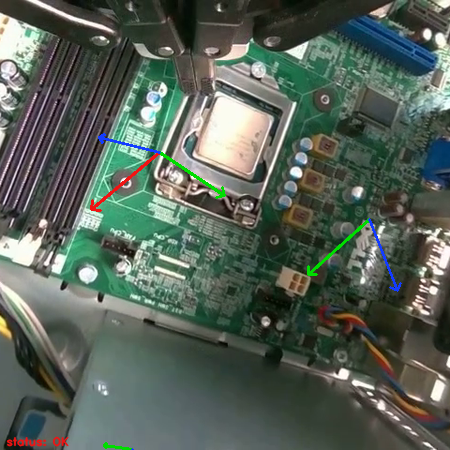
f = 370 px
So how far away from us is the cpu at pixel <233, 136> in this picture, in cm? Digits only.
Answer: 17.3
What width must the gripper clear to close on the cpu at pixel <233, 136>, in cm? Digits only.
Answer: 2.9
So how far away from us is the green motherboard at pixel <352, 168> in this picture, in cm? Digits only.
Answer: 19.2
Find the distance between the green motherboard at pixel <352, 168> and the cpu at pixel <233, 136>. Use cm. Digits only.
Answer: 6.6
